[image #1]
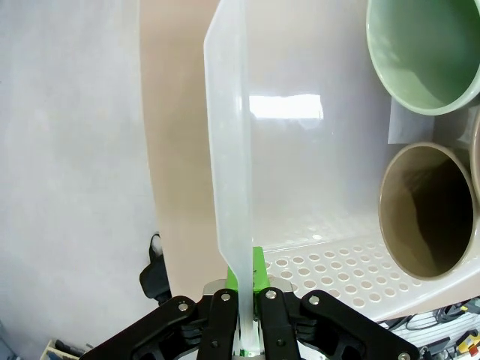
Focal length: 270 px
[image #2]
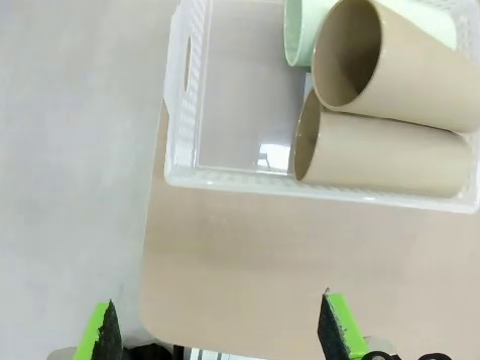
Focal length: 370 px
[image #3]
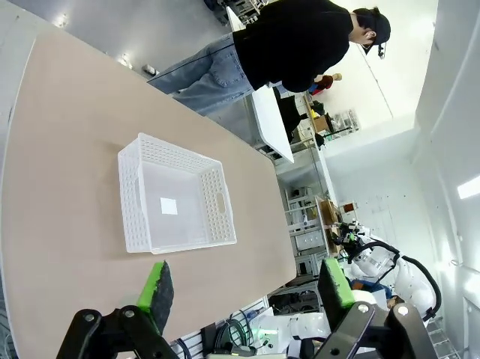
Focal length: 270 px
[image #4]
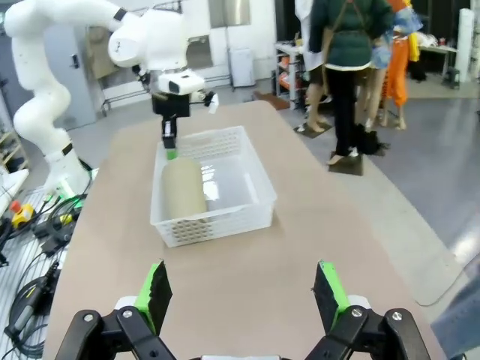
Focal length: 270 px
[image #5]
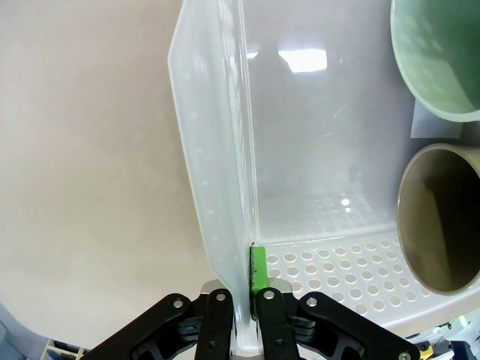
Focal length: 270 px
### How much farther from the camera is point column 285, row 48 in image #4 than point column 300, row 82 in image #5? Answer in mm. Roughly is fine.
2638 mm.

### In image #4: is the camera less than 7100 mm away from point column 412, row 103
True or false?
True.

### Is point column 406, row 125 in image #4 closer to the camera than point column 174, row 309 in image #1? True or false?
False.

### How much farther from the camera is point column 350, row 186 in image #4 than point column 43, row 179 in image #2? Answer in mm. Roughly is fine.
616 mm.

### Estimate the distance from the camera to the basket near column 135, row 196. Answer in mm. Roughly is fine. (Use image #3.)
438 mm.

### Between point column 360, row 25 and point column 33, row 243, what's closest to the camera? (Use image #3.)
Point column 33, row 243.

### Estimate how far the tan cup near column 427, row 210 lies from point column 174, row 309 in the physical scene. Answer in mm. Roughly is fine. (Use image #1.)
193 mm.

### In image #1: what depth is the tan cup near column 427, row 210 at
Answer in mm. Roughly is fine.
176 mm.

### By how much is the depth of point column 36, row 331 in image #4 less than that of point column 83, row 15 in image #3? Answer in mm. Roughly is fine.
987 mm.

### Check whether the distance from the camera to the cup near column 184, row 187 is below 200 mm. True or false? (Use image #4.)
False.

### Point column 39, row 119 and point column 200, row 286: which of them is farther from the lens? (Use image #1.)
Point column 39, row 119.

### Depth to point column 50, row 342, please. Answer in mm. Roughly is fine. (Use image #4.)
318 mm.

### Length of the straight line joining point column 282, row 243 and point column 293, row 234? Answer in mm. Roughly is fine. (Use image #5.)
11 mm.

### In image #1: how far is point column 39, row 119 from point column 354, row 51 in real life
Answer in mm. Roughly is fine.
1413 mm.

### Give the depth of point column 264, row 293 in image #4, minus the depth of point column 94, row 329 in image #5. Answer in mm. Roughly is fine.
114 mm.

